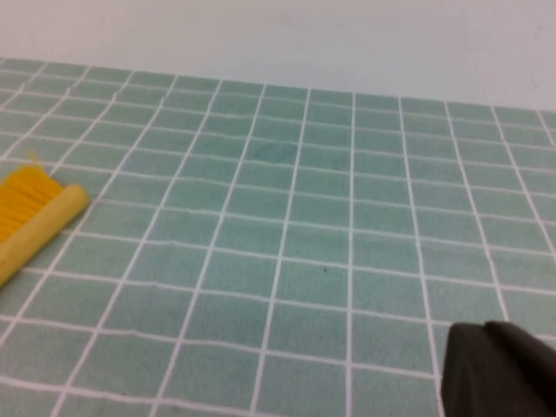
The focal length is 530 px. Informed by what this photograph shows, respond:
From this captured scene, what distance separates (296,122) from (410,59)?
12.7 cm

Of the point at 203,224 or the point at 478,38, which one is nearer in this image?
the point at 203,224

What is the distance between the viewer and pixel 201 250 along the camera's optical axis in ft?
1.13

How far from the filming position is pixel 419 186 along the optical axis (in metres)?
0.42

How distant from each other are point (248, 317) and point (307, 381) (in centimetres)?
5.2

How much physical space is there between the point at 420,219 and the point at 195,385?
205 mm

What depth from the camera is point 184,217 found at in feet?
1.21

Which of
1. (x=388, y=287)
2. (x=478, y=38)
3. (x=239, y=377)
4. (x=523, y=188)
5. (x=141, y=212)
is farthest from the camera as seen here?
(x=478, y=38)

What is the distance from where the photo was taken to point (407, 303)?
0.32 meters

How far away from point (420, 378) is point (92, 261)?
206 millimetres

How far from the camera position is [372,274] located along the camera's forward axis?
1.107ft

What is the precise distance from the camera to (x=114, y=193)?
0.39 meters

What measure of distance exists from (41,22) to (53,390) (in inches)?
15.63

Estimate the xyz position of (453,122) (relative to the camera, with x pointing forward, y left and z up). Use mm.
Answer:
(500, -168, 93)

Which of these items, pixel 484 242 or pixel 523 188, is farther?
pixel 523 188

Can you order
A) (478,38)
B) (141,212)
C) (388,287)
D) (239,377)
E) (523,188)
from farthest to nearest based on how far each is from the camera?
(478,38)
(523,188)
(141,212)
(388,287)
(239,377)

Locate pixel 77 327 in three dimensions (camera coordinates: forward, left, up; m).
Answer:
(0.292, 0.109, -0.059)

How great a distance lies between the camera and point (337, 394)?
0.27 m

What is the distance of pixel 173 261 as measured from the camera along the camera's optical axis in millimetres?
336

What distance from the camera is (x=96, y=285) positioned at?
1.039ft

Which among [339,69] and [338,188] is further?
[339,69]

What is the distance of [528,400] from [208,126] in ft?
1.36

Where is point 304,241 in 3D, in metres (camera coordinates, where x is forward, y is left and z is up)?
(0.358, -0.019, -0.014)
